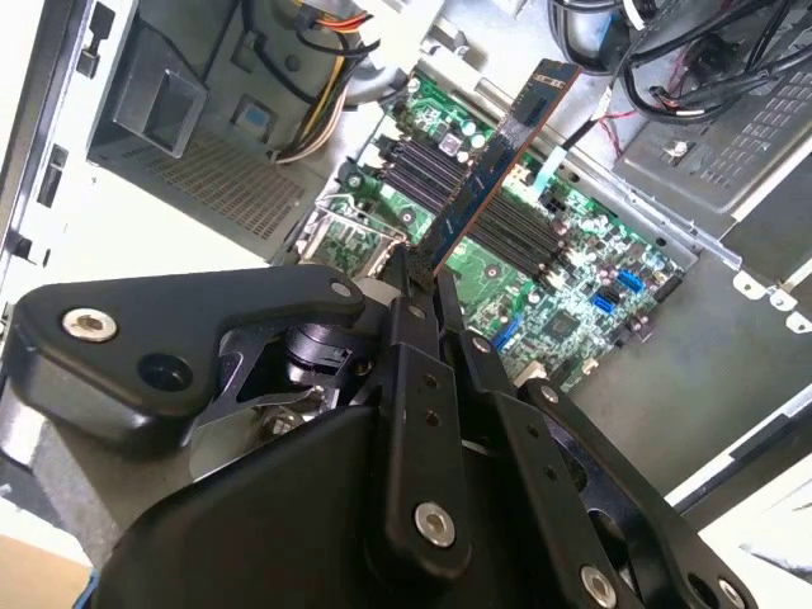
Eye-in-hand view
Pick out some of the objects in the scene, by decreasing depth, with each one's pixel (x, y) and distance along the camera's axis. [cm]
green motherboard: [553, 278]; 35.1 cm
multicolored wire bundle: [352, 24]; 26.9 cm
black cable bundle: [704, 103]; 25.3 cm

